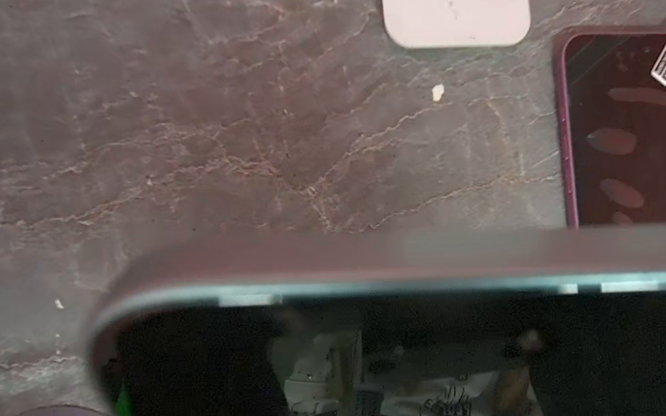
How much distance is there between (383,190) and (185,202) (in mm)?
79

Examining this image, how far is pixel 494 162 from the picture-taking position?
197 mm

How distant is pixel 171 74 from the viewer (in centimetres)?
21.0

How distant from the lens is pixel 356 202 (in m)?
0.198

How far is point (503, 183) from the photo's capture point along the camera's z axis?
0.195 metres

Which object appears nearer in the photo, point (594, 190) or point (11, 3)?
point (594, 190)

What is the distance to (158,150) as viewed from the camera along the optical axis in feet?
0.676

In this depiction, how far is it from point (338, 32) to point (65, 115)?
0.365 ft

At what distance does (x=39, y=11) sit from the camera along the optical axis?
217 millimetres

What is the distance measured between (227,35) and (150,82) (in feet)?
0.117

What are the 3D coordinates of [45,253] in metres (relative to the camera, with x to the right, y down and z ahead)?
(-0.105, 0.018, 0.202)

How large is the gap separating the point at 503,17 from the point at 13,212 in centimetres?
21.1

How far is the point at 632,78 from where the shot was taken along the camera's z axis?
188 millimetres

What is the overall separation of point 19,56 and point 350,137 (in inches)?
5.06

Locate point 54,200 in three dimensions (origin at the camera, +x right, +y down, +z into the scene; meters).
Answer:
(-0.103, -0.001, 0.205)

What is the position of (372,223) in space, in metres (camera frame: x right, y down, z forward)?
(0.018, 0.007, 0.197)

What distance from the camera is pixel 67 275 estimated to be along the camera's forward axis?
20.1cm

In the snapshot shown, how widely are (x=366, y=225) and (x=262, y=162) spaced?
4.9cm

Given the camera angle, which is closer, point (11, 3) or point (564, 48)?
point (564, 48)

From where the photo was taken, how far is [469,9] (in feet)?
0.658
